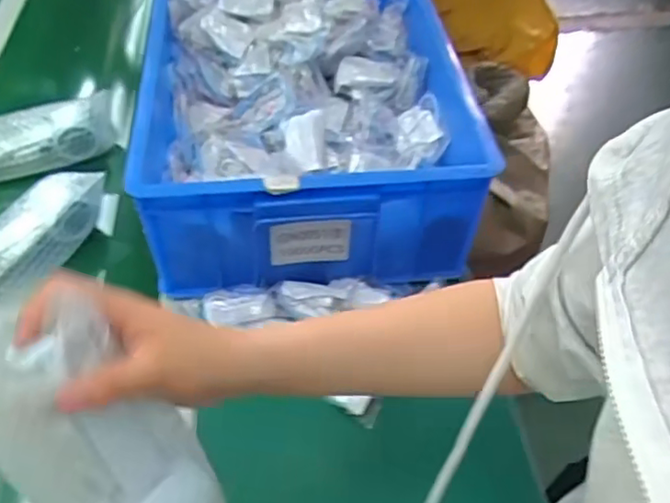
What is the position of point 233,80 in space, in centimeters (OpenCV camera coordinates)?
(-12.2, -20.6, 74.3)

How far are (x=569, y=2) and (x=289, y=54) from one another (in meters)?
2.253

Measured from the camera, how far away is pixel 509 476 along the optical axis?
18.44 inches

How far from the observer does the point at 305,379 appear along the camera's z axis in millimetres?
373

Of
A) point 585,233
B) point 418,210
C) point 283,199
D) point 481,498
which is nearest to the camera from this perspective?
point 585,233

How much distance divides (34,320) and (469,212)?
45.8 cm

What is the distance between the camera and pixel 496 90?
4.206ft

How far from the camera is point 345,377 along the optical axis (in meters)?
0.381

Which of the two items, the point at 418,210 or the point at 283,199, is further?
the point at 418,210

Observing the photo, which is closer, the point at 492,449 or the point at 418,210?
the point at 492,449

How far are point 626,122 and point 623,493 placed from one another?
7.456 feet

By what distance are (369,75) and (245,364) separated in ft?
1.629

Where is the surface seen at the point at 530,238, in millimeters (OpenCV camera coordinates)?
(373, -25, 1219)

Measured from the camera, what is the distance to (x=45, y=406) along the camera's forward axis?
277mm

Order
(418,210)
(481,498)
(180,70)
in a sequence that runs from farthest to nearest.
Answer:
(180,70)
(418,210)
(481,498)

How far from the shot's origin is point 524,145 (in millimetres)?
1378

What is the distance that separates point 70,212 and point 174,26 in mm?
260

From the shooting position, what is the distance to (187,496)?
338mm

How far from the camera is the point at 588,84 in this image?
7.091 ft

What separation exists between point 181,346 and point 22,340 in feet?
0.255

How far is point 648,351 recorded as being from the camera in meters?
0.232

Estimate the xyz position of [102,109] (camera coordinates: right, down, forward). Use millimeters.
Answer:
(-296, -180, 774)
